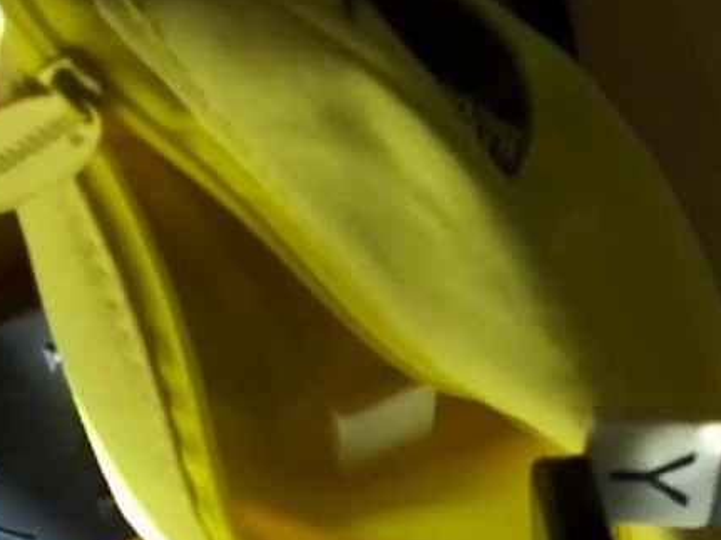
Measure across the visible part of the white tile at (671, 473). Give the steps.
Actual size ≈ 1.5 cm
Edges: (670, 421), (673, 527)
Apparent size = √((673 - 670)² + (527 - 421)²) = 106 px
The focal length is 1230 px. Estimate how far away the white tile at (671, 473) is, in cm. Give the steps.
Depth = focal length · actual size / apparent size = 1230 · 1.5 / 106 = 17.4 cm
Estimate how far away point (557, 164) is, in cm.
17.0
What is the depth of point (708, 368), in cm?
17.7
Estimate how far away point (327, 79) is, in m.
0.153
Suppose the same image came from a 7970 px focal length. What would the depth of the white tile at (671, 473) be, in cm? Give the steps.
Depth = focal length · actual size / apparent size = 7970 · 1.5 / 106 = 112.8 cm
